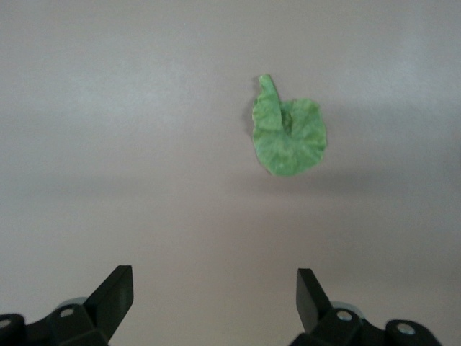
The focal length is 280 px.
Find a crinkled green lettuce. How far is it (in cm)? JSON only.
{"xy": [289, 131], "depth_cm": 40.6}
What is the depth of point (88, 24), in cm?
37.9
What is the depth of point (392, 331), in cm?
9.5
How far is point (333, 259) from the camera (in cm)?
45.6
